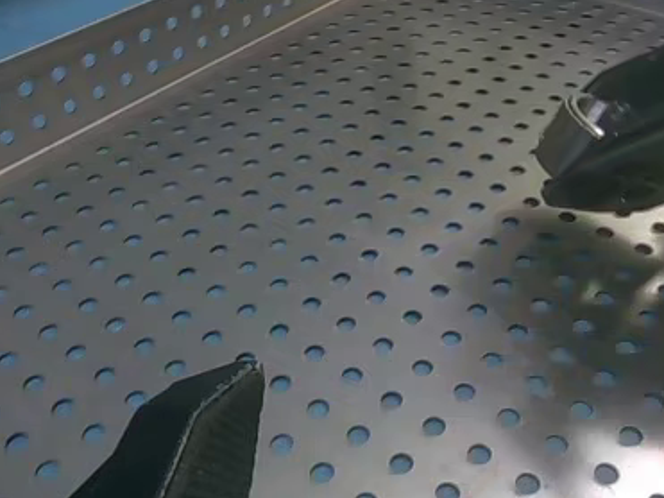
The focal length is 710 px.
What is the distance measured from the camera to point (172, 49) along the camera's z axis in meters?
0.345

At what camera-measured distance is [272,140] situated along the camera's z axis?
308mm

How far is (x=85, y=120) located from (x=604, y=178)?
22.3 cm

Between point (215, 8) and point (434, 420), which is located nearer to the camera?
point (434, 420)

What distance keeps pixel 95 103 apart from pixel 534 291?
210mm

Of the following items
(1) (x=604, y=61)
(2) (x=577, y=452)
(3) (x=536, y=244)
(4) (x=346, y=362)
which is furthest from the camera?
(1) (x=604, y=61)

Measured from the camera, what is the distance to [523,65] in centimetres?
34.3

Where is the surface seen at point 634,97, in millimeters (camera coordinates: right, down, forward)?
(95, -47, 221)

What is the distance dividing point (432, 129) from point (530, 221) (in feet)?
0.230

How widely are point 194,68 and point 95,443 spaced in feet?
0.692

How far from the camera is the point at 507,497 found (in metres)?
0.174

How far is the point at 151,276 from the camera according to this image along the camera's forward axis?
25.0cm

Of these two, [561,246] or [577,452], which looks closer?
[577,452]

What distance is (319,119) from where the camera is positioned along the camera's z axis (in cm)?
32.1

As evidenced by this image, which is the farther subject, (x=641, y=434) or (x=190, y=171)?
(x=190, y=171)

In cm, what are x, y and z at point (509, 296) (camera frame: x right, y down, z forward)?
(5.8, 1.6, 22.8)

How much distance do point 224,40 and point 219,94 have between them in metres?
0.039

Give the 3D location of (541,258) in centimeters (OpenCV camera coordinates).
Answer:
(7.2, 0.3, 24.1)

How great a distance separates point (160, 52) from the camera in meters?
0.341

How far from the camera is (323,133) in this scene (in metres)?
0.309

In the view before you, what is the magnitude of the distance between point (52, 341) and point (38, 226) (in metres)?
0.063

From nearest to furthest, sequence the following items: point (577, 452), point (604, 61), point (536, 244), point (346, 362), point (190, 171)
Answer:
point (577, 452)
point (346, 362)
point (536, 244)
point (190, 171)
point (604, 61)

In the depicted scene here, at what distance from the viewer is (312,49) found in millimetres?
369
